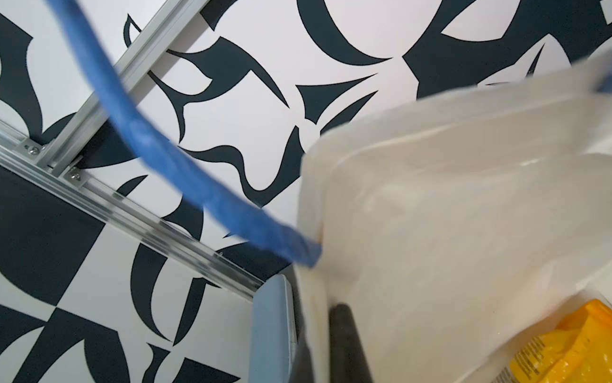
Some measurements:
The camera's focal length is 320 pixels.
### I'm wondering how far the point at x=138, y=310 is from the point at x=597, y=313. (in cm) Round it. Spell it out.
fifty-two centimetres

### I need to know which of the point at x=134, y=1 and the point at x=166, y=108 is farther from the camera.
the point at x=166, y=108

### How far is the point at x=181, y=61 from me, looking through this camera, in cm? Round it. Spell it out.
thirty-eight centimetres

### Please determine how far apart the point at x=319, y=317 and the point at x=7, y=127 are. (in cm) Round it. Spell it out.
fifty-three centimetres

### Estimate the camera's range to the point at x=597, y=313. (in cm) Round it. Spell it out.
twenty centimetres

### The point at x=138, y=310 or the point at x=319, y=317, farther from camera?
the point at x=138, y=310

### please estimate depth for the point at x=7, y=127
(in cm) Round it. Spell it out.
forty-three centimetres

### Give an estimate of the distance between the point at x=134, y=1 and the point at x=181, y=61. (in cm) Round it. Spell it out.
seven centimetres

